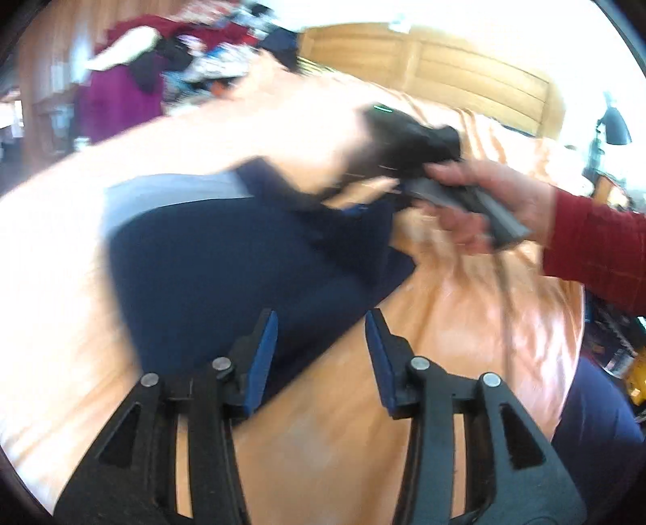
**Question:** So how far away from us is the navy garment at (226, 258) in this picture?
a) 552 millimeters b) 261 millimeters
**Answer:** b

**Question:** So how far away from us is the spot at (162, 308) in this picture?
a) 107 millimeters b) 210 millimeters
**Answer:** b

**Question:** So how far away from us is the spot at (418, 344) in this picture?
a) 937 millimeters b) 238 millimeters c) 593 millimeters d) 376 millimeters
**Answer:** b

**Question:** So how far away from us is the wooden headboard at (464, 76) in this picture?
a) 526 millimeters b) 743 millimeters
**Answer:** b

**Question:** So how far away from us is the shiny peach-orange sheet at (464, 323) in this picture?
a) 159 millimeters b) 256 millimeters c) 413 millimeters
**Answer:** b

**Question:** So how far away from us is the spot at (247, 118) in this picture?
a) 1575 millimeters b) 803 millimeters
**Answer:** b

